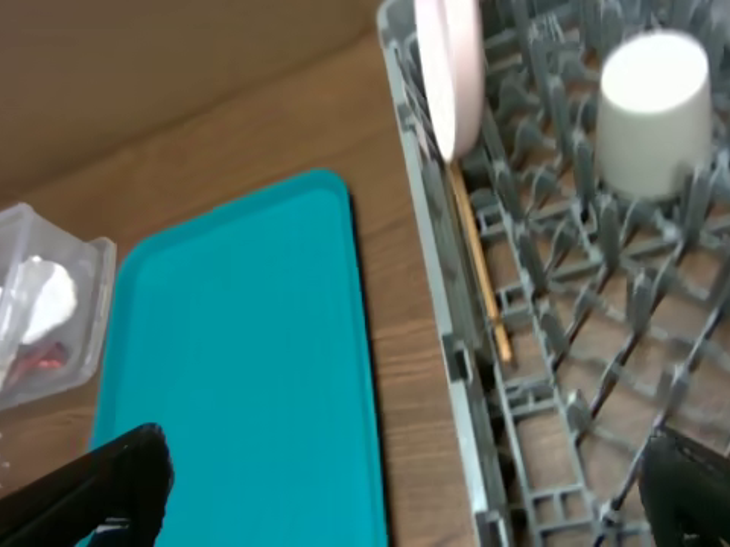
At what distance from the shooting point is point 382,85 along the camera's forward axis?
1.778 ft

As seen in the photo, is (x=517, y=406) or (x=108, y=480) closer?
(x=108, y=480)

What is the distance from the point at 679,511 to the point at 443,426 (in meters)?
0.291

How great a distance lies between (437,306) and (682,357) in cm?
16.6

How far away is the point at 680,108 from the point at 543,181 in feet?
0.396

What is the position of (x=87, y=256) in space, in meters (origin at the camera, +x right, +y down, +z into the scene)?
(-0.336, -0.021, 0.625)

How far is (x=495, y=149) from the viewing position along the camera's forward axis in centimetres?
37.3

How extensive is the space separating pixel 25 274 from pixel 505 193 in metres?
0.508

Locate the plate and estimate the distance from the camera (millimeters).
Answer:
[450,61], 302 millimeters

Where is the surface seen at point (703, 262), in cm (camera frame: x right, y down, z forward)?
(23.4, -0.8, 32.2)

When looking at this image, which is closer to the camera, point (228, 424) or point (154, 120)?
point (228, 424)

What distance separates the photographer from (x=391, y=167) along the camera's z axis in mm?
487

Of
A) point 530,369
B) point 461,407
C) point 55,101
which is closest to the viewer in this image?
point 461,407

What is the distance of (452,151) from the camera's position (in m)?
0.355

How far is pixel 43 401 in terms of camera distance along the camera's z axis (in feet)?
1.902

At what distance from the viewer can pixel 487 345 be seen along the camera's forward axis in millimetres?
336

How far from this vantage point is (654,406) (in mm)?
299

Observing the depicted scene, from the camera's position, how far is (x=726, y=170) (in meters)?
0.326
